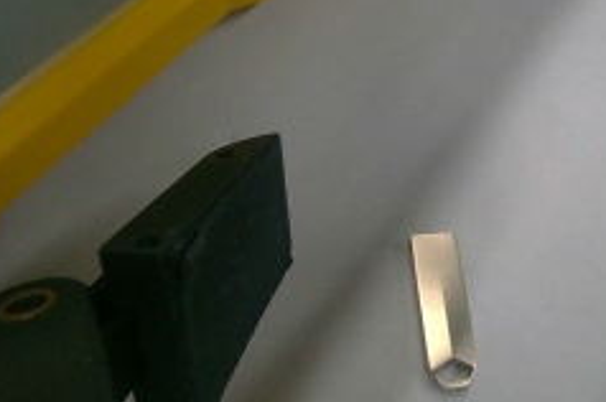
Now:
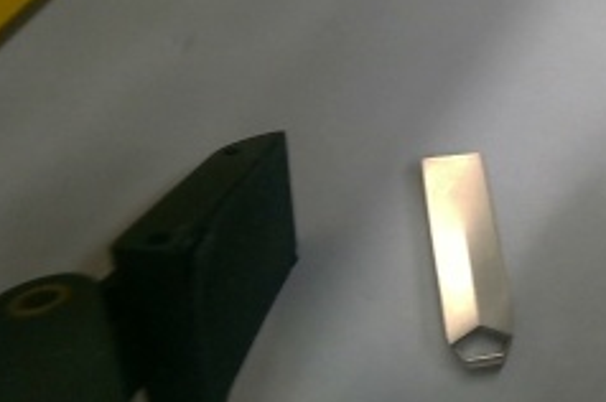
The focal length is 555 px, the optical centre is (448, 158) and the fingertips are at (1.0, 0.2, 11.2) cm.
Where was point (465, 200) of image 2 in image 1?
[442, 266]
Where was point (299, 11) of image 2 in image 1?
[317, 118]
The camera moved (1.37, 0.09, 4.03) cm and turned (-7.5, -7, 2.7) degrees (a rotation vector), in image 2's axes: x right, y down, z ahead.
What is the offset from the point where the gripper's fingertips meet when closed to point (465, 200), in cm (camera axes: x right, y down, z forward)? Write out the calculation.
Match in image 1: (442, 266)
Lens distortion: small
Corrected for the turn = (442, 266) rotated by (7.5, 7, -2.7) degrees = (513, 191)
Parallax in x = 513 - 465 = 48 px
Pixels from centre = 513 - 448 = 65 px
Depth = (focal length * move right - pixels from centre * move ahead) / parallax = (555 * 1.37 - 65 * 4.03) / 48 = (760.35 - 261.95) / 48 = 498.4 / 48 = 10.4 cm
Right of the camera = (x - centre x) * depth / focal length = (465 - 448) * 10.4 / 555 = 0.3 cm
Down from the camera = (y - centre y) * depth / focal length = (200 - 158) * 10.4 / 555 = 0.8 cm
From the fingertips = (right, down, depth) - fingertips = (0.3, 0.8, 10.4) - (1.0, 0.2, 11.2) = (-0.7, 0.6, -0.8) cm
Between the fingers? yes
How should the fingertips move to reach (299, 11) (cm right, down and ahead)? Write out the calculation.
Match in image 1: (317, 118)
Lens distortion: small
Corrected for the turn = (317, 118) rotated by (7.5, 7, -2.7) degrees = (382, 50)
Parallax in x = 382 - 299 = 83 px
Pixels from centre = 382 - 448 = -66 px
Depth = (focal length * move right - pixels from centre * move ahead) / parallax = (555 * 1.37 - (-66) * 4.03) / 83 = (760.35 - (-265.98)) / 83 = 1026.33 / 83 = 12.4 cm
Right of the camera = (x - centre x) * depth / focal length = (299 - 448) * 12.4 / 555 = -3.3 cm
Down from the camera = (y - centre y) * depth / focal length = (11 - 158) * 12.4 / 555 = -3.3 cm
From the fingertips = (right, down, depth) - fingertips = (-3.3, -3.3, 12.4) - (1.0, 0.2, 11.2) = (-4.3, -3.5, 1.2) cm
Between the fingers? no
